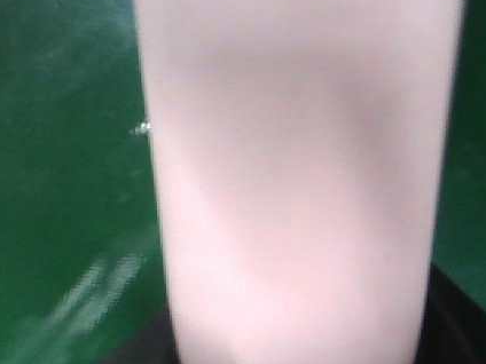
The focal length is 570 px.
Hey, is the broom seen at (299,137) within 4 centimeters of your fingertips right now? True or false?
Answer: false
